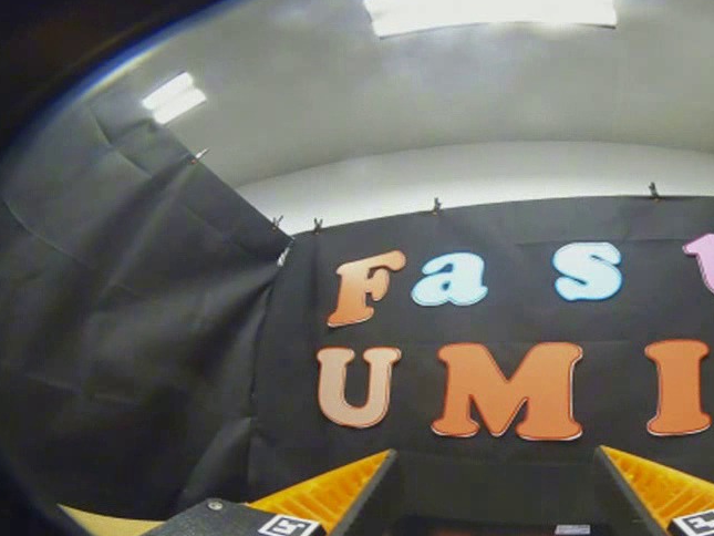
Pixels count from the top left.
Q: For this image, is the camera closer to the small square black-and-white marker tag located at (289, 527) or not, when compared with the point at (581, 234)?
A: Yes
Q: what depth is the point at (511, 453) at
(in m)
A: Approximately 0.686 meters
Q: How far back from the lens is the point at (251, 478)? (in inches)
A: Approximately 39.6 inches
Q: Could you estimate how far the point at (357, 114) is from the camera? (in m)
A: Approximately 2.223 meters
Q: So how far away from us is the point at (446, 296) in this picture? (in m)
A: Approximately 1.030 meters
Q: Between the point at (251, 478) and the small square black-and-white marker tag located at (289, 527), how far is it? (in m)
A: Approximately 1.227 meters
